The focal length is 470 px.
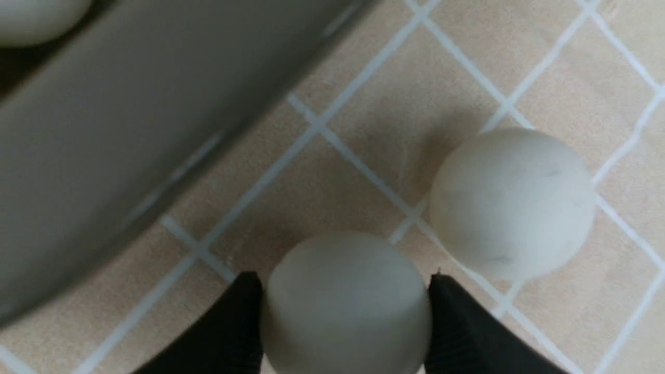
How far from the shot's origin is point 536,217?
11.0 cm

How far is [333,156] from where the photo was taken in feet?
0.454

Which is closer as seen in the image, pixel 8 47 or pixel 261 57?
pixel 261 57

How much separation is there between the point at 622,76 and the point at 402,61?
0.265ft

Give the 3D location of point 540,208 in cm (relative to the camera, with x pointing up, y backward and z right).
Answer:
(-0.4, -11.0, 4.8)

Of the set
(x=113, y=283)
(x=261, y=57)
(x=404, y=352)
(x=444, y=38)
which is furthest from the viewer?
(x=444, y=38)

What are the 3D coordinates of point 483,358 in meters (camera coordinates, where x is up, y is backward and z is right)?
(-0.028, -0.081, 0.026)

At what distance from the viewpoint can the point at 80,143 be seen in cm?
4.0

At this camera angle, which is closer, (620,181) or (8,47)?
(8,47)

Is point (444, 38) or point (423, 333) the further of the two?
point (444, 38)

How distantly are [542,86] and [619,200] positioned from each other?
47 millimetres

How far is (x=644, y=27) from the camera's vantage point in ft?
0.551

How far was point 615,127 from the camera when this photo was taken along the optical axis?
16.1cm

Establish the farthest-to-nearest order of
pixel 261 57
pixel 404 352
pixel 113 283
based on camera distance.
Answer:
pixel 113 283, pixel 404 352, pixel 261 57

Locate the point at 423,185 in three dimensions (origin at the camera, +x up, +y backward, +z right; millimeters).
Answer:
(2, -144, 27)

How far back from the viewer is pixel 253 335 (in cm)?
10.5

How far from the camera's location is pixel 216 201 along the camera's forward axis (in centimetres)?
13.0

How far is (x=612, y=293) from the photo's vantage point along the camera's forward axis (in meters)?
0.155

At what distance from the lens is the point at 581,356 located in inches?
5.94

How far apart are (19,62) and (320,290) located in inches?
3.67

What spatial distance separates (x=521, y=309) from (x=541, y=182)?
55 millimetres

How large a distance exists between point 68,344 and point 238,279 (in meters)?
0.048

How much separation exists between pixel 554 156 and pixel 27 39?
0.416 feet
